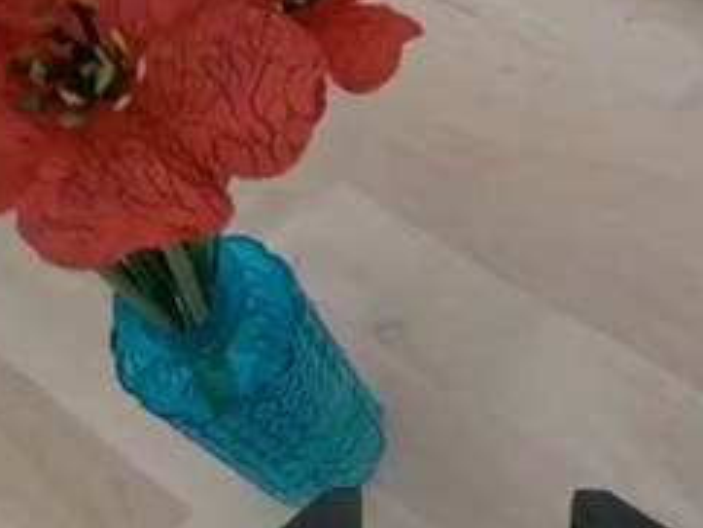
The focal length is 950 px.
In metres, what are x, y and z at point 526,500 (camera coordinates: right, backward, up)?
(0.061, -0.320, -0.083)

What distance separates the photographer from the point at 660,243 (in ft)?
1.149

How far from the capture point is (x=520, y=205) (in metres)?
0.370

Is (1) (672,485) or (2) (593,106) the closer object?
(1) (672,485)

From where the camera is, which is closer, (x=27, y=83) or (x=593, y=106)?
(x=27, y=83)

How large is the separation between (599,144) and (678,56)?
0.050 meters

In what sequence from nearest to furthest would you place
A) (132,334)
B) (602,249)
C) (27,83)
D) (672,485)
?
(27,83) < (132,334) < (672,485) < (602,249)

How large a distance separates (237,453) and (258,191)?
0.157 m

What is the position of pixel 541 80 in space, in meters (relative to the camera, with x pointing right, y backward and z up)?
(0.078, -0.392, 0.074)

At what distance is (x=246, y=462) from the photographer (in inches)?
10.93

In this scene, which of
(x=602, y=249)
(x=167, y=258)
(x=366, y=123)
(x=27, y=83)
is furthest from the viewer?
(x=366, y=123)

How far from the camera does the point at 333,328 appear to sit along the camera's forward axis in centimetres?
36.4

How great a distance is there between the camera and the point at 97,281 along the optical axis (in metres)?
0.397

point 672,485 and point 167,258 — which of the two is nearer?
point 167,258

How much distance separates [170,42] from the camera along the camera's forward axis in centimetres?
8.4

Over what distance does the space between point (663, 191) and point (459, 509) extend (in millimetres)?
144

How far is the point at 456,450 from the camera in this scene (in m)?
0.333

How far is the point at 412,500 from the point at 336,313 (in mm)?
80

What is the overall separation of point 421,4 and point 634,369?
18.8 centimetres

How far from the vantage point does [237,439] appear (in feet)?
0.842

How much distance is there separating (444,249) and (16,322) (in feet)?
0.595

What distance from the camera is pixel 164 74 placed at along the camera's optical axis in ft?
0.275

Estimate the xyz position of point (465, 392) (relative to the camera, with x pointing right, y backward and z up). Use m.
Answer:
(0.042, -0.342, -0.048)
